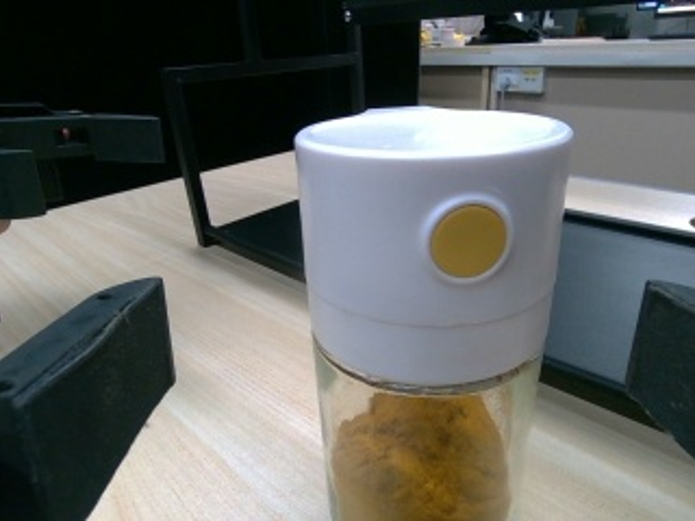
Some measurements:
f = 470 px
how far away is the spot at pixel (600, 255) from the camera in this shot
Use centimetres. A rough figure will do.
~35cm
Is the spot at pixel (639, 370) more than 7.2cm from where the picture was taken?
Yes
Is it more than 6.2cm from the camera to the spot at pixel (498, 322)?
Yes
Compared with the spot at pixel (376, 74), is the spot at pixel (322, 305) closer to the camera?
Yes
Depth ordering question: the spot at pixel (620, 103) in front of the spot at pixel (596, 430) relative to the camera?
No
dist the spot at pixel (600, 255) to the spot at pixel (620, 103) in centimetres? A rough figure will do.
~138cm
